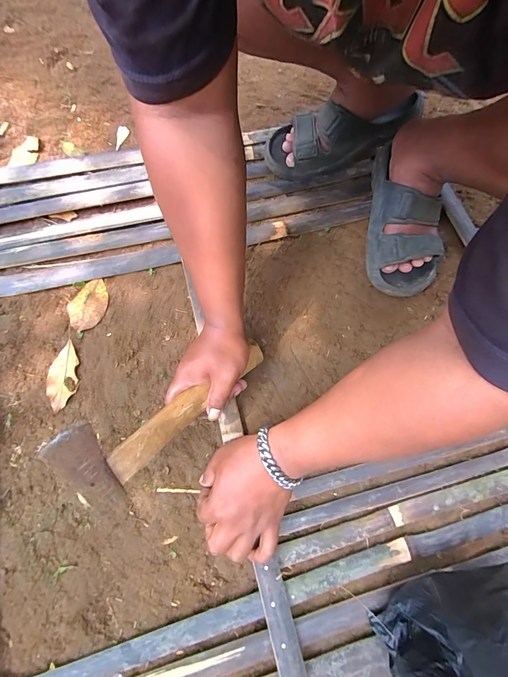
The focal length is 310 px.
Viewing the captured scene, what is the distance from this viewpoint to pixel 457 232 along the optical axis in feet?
1.79

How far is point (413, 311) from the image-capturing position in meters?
0.51

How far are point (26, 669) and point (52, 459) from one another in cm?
26.3

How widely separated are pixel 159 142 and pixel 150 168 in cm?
2.7

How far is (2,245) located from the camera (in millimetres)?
518

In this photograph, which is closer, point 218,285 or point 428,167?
point 218,285

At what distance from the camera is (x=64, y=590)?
0.35 metres

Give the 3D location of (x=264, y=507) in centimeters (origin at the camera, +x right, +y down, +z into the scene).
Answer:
(1.2, 17.6, 32.0)

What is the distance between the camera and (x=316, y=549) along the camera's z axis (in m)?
0.37

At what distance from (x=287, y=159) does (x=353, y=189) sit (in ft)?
0.43

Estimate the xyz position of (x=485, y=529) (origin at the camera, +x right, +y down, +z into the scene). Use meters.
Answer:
(0.289, 0.238, 0.382)

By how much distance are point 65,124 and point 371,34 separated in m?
0.65

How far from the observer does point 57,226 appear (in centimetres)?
53.7

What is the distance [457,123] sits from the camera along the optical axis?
0.41 meters

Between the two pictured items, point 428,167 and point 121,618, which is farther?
point 428,167

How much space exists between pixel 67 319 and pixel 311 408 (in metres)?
0.40

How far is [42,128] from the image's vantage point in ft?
2.05

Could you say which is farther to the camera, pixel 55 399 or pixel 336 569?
pixel 55 399

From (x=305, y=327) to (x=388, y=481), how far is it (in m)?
0.24

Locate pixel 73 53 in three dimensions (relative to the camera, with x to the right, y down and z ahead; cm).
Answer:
(-39.7, -62.8, 71.7)

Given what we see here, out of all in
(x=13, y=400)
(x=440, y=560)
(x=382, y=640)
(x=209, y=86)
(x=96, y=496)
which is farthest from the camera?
(x=13, y=400)

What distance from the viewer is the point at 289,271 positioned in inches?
20.84

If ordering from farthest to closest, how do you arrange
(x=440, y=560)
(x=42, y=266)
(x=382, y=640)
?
1. (x=42, y=266)
2. (x=440, y=560)
3. (x=382, y=640)
